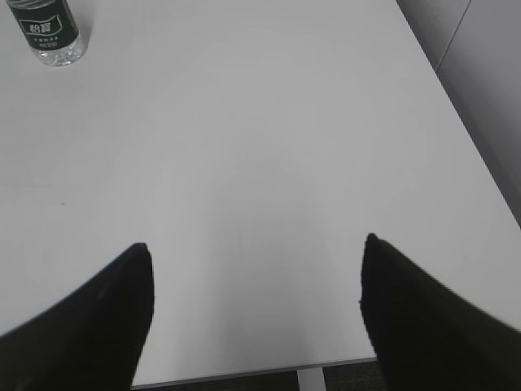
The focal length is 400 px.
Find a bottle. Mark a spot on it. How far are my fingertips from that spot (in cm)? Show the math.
Where the fingertips would meet: at (258, 264), depth: about 12.1 cm
Bottle: at (45, 20), depth: about 44.6 cm
Ahead = object depth - fingertip depth = 44.6 - 12.1 = 32.5 cm
Right of the fingertips: about -23.8 cm
Down from the fingertips: about -20.2 cm
Total distance = sqrt(ahead^2 + right^2 + down^2) = sqrt(32.5^2 + (-23.8)^2 + (-20.2)^2) = 45.1 cm
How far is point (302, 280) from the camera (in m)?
0.351
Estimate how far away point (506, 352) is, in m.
0.067
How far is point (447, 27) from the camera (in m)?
0.556
